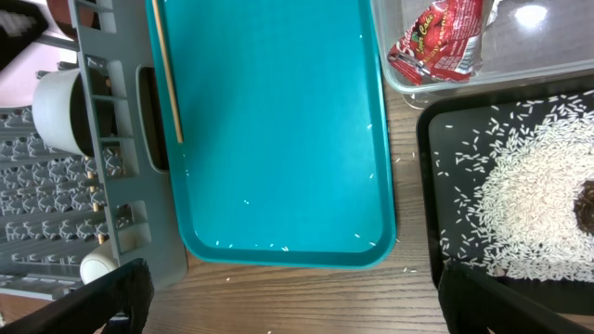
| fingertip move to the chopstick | 0.184 metres left, 0.057 metres up, 0.372 metres forward. |
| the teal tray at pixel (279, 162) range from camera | 0.373 metres. |
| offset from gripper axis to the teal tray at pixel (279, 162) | 0.020 metres left, 0.080 metres down. |
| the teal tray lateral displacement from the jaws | 0.020 metres left. |
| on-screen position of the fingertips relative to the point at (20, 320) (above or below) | Above. |
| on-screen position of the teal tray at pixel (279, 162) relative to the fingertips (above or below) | Above. |
